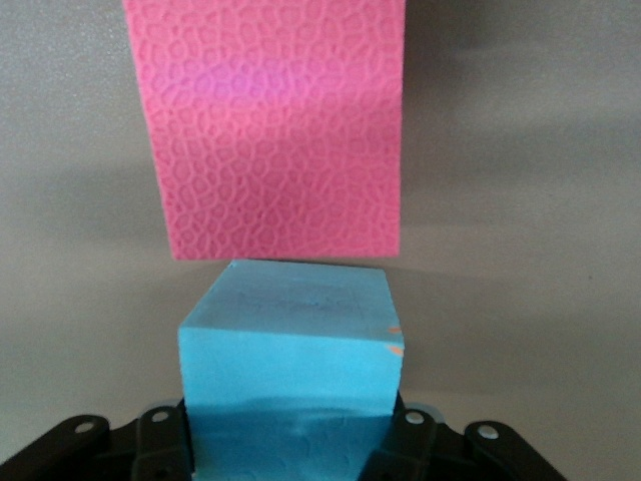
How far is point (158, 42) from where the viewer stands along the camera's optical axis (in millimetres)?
81

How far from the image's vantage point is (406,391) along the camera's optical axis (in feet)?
0.596

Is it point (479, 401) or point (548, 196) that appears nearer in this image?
point (548, 196)

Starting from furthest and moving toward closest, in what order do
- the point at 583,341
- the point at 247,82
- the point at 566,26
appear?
the point at 583,341
the point at 566,26
the point at 247,82

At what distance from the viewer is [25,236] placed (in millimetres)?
164

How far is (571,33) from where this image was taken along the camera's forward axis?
0.127 m

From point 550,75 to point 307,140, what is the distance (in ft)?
0.325

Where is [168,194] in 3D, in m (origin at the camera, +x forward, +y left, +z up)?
(0.092, 0.037, 0.012)

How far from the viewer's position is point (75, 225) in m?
0.161

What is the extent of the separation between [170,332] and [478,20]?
0.174 meters

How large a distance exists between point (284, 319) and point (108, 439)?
5.8cm

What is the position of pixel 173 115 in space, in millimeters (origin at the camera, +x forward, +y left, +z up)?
(86, 34, 29)

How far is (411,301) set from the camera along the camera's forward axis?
0.542 feet

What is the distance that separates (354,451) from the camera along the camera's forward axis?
11.4 centimetres

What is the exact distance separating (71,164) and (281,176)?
110 mm

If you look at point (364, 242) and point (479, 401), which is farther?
point (479, 401)

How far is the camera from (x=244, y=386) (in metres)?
0.107

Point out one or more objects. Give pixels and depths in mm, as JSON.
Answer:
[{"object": "light blue block", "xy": [288, 351], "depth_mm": 104}]
